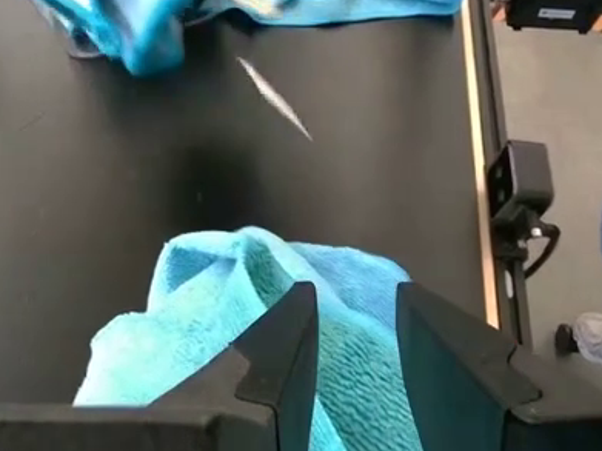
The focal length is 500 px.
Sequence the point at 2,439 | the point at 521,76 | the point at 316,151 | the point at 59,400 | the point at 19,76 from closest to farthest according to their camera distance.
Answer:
the point at 2,439
the point at 59,400
the point at 316,151
the point at 19,76
the point at 521,76

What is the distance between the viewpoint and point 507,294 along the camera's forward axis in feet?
1.08

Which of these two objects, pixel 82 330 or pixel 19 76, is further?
pixel 19 76

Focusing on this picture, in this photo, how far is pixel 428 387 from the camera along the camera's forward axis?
0.277ft

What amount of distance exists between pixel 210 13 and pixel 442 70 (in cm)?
21.5

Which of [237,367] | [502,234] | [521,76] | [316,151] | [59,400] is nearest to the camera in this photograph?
[237,367]

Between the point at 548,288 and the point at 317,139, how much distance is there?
1002mm

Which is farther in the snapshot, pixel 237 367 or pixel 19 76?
pixel 19 76

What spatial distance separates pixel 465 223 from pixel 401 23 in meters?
0.21

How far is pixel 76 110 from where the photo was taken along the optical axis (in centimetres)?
41.0

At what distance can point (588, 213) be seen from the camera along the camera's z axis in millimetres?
1268

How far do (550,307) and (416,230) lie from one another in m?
0.97

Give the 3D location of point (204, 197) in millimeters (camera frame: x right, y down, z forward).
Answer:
(-71, -21, 370)

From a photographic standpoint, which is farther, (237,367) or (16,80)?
(16,80)

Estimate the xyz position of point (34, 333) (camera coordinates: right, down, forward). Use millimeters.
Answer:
(-172, 70, 325)

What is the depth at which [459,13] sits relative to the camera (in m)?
0.45

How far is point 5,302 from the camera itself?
1.100 feet

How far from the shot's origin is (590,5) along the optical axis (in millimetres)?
643

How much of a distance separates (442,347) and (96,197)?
0.34 meters

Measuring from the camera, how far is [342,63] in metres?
0.43

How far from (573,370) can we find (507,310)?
0.93m

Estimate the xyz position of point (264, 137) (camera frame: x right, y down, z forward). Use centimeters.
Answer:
(-2.9, -6.9, 39.4)

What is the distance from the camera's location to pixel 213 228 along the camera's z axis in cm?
35.7
